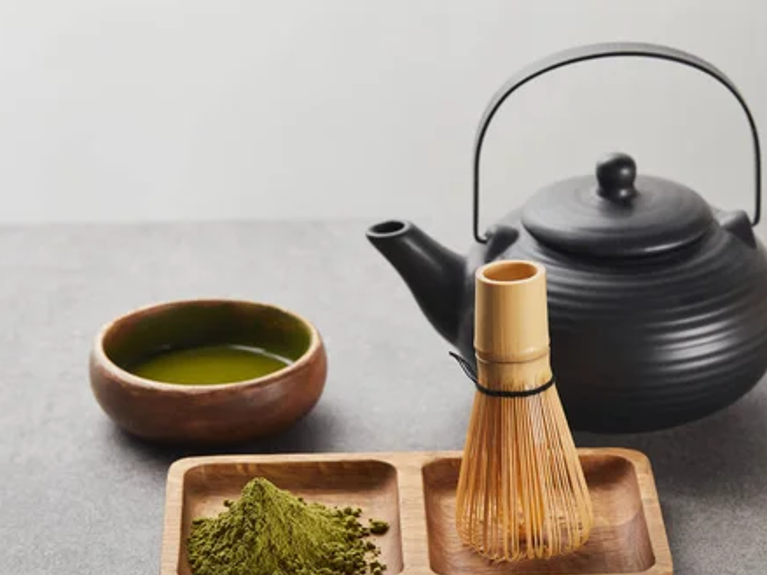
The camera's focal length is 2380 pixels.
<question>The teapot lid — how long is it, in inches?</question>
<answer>Judging from the image, the teapot lid is about 3.0 inches long.</answer>
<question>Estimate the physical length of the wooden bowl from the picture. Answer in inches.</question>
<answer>Based on the photo, the length of the wooden bowl is estimated at 3.9 inches.</answer>
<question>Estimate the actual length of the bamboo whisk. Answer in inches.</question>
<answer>At full length, the bamboo whisk measures close to 4.3 inches.</answer>
